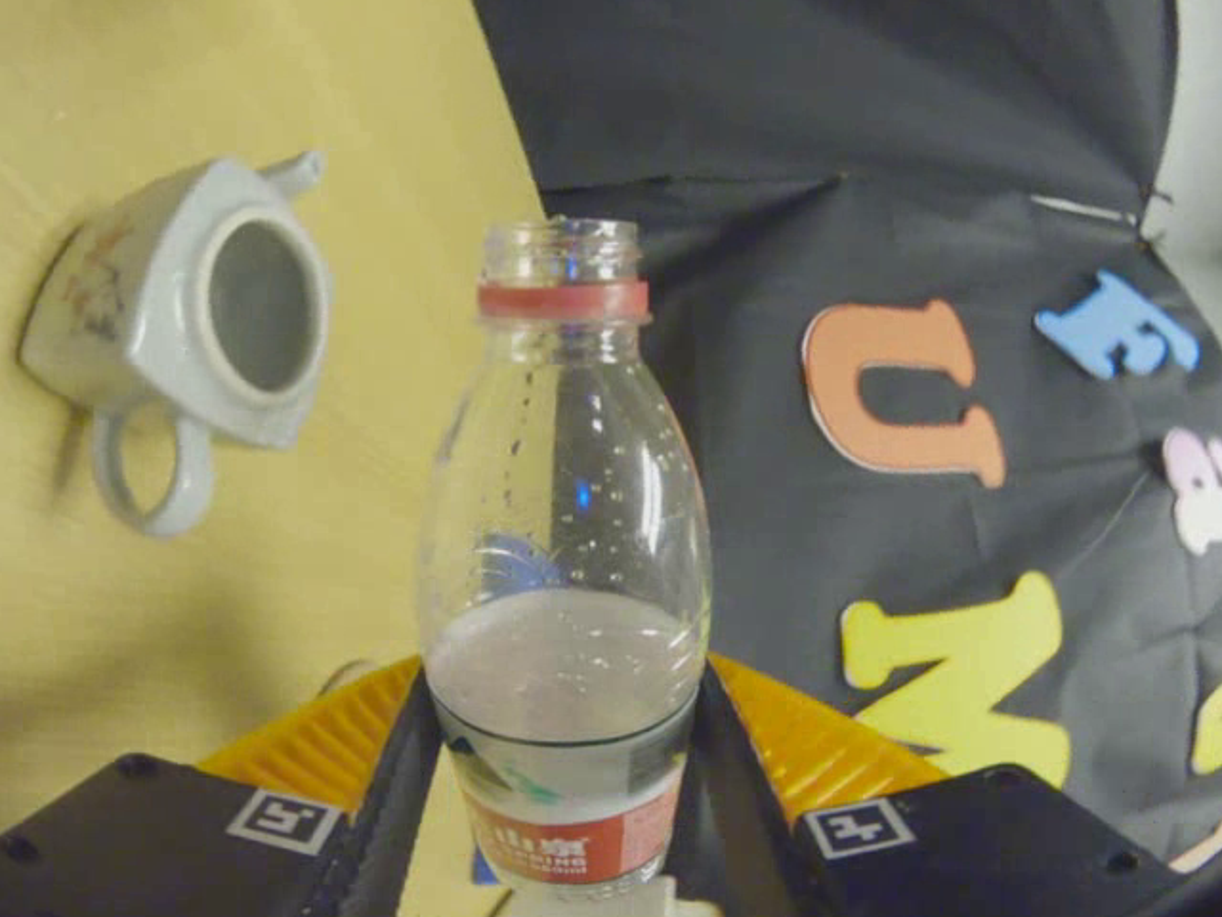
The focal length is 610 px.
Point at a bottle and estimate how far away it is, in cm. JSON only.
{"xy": [568, 526], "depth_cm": 10.3}
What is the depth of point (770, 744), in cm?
9.3
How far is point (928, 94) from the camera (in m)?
0.879
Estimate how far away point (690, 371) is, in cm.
84.0
